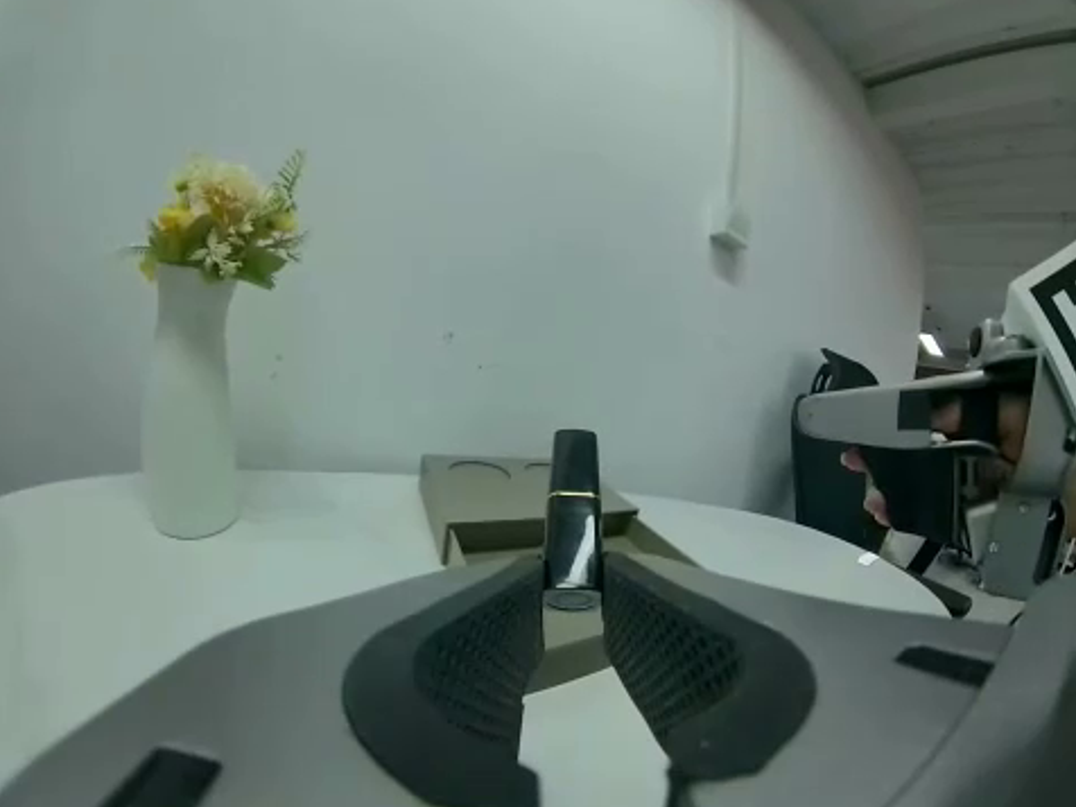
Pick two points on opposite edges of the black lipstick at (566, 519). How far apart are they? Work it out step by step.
True size ~ 2.2 cm
Edges: (545, 519), (602, 519)
Size in pixels = 602 - 545 = 57 px
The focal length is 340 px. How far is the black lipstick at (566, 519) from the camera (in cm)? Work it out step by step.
Depth = focal length * true size / size in pixels = 340 * 2.2 / 57 = 13.1 cm
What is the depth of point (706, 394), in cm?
74.8
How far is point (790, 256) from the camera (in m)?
0.825
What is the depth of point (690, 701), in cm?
6.2
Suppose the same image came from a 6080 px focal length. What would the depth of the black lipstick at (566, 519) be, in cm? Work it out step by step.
Depth = focal length * true size / size in pixels = 6080 * 2.2 / 57 = 234.7 cm
